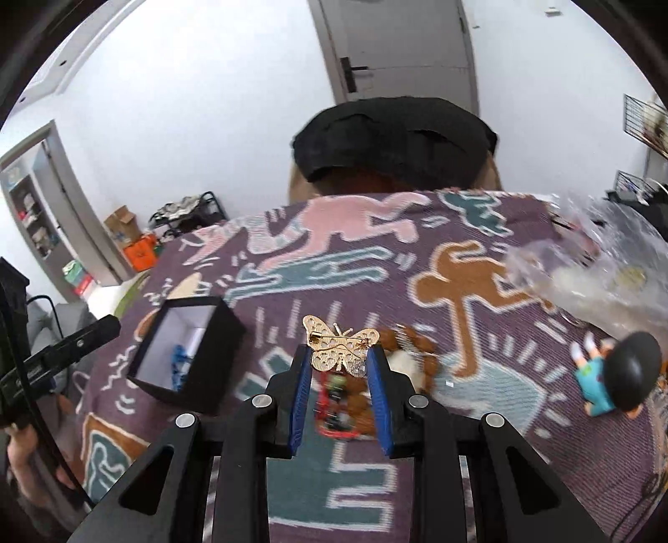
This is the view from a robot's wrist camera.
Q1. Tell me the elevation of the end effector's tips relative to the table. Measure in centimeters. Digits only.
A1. 10

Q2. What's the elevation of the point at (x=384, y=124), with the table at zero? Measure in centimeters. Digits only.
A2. 10

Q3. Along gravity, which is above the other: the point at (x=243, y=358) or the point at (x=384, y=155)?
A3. point at (x=384, y=155)

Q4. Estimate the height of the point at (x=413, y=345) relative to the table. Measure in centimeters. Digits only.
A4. 2

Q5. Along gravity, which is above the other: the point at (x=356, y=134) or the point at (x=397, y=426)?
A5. point at (x=397, y=426)

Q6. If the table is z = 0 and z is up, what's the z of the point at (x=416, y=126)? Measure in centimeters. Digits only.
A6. 9

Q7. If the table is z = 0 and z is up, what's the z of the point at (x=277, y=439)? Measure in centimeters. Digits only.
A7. 14

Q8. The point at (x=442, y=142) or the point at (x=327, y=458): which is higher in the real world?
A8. point at (x=442, y=142)

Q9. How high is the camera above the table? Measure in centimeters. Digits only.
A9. 22

